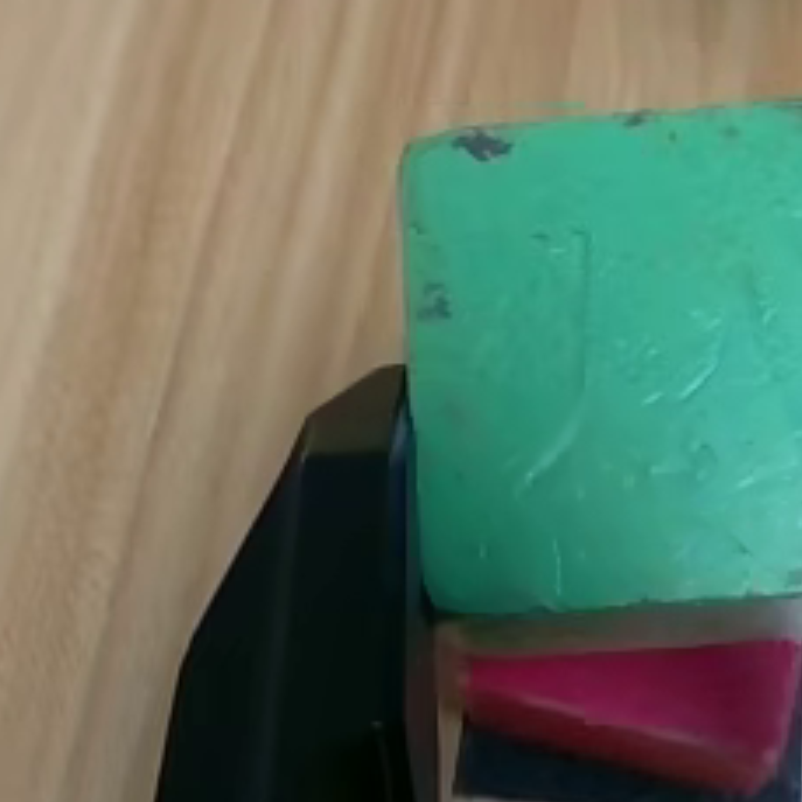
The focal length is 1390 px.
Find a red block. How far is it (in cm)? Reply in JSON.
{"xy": [688, 716], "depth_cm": 18.3}
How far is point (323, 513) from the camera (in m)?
0.101
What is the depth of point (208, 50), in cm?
25.4
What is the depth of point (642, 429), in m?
0.107
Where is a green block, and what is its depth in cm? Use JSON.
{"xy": [670, 418], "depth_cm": 10.7}
